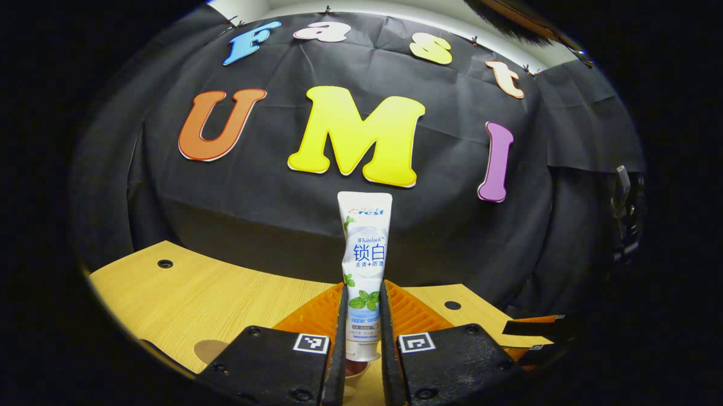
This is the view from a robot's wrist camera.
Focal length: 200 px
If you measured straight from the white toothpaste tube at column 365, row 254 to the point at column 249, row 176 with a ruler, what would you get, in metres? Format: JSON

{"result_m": 0.467}

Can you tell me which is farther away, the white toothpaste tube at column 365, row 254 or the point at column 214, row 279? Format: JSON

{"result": "point at column 214, row 279"}

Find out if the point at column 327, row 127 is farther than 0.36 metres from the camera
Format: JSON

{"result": true}

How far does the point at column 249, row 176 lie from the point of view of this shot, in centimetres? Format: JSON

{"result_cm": 46.0}

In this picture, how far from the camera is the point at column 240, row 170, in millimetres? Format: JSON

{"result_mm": 453}

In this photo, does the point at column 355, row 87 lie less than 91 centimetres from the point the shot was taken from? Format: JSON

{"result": true}

